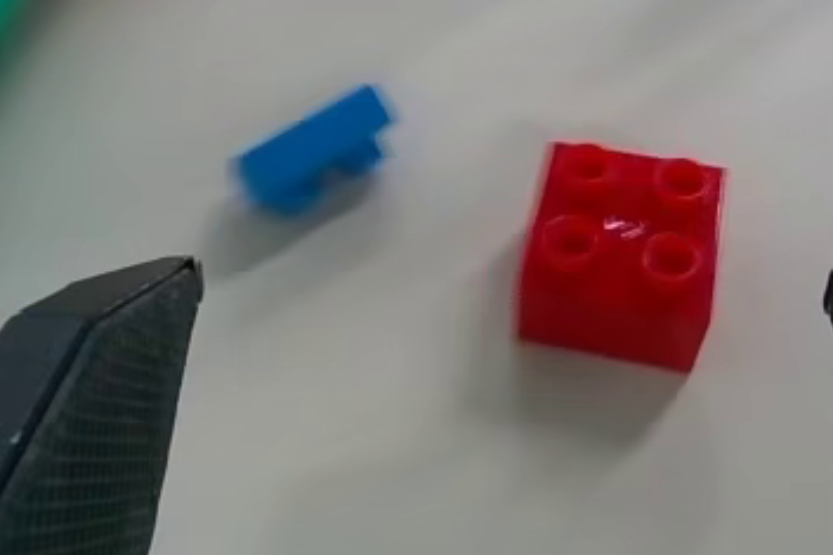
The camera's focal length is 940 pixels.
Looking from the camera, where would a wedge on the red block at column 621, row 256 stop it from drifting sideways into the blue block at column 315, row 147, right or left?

Left.

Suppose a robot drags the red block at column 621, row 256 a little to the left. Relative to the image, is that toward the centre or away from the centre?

Toward the centre.

